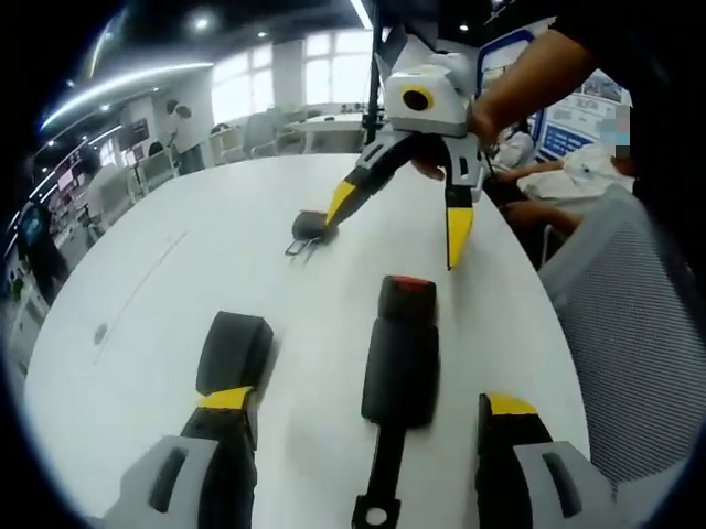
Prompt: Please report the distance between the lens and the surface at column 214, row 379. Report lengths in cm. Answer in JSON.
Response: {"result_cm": 13.5}

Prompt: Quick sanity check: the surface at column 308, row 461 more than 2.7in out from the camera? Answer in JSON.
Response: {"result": true}

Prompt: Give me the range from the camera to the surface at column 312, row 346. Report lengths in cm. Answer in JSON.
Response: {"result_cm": 18.7}

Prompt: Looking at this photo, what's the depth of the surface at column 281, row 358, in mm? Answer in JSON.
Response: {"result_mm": 177}

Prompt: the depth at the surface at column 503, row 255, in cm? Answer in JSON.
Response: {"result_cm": 28.2}

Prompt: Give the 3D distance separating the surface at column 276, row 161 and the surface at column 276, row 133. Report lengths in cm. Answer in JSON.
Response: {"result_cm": 203.2}

